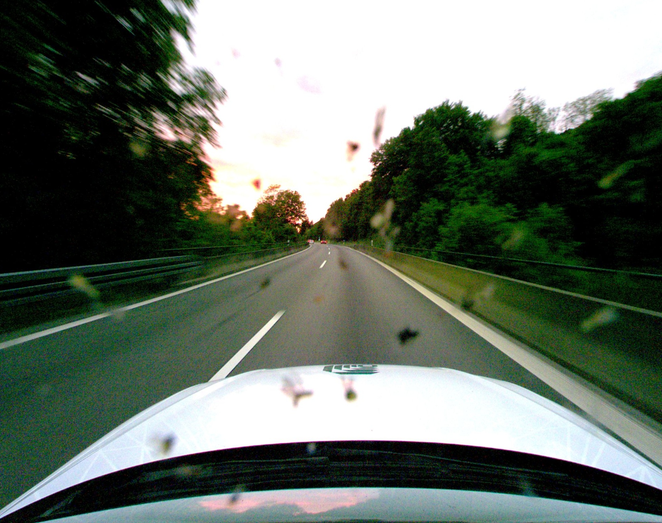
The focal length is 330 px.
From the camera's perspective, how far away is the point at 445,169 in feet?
140

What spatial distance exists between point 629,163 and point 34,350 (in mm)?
51703

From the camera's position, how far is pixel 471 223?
863 inches

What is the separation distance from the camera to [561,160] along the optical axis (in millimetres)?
38371

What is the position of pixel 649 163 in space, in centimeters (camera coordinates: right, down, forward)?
(3536, -1071, 3473)

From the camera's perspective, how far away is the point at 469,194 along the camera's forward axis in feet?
117

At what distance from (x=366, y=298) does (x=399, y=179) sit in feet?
135

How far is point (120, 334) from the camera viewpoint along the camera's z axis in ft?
19.3

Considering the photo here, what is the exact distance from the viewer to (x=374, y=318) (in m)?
6.52

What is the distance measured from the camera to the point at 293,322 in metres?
6.51

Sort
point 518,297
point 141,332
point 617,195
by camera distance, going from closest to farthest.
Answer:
point 518,297
point 141,332
point 617,195

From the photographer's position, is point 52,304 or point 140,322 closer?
point 140,322

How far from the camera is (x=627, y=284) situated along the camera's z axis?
29055mm

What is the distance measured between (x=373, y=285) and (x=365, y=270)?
15.8 feet

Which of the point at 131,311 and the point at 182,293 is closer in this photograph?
the point at 131,311

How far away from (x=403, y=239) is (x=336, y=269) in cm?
3705

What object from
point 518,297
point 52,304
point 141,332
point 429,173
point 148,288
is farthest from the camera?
point 429,173

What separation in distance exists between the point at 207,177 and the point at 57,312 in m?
12.4

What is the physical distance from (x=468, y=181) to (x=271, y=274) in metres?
31.4

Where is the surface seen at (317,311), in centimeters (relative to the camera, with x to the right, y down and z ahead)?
(-27, 105, 731)

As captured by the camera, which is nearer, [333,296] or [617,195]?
[333,296]

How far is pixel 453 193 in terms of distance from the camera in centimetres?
3941

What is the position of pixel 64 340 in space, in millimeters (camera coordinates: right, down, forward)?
(-4221, 1225, 5605)
